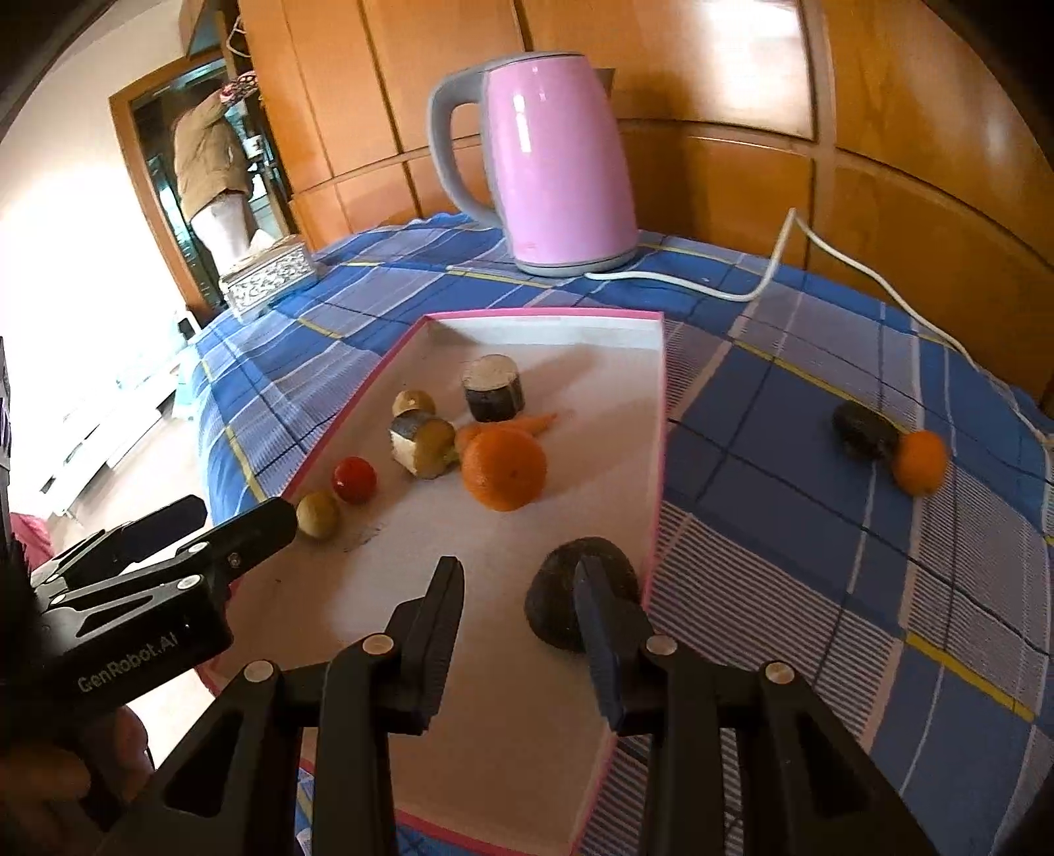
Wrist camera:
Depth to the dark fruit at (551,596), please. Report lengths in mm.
Its depth is about 143 mm.
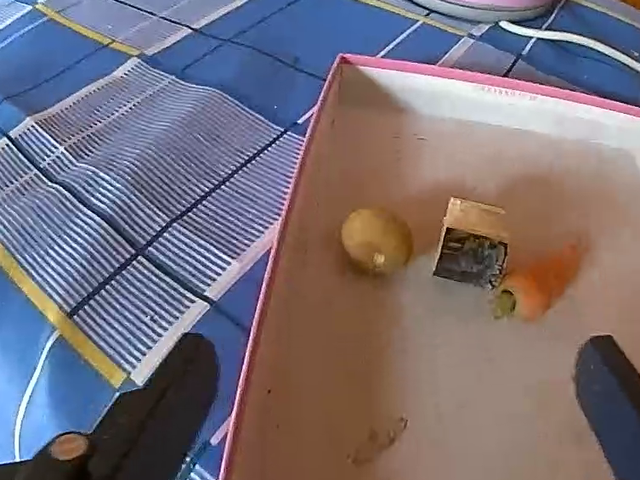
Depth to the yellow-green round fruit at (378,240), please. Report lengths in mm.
Its depth is about 205 mm.
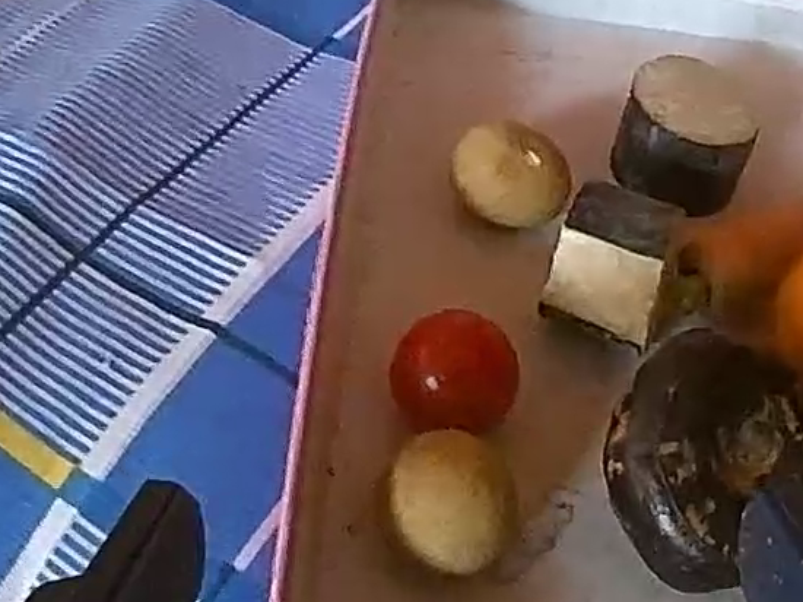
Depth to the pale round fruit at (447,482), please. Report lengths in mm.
Its depth is about 150 mm.
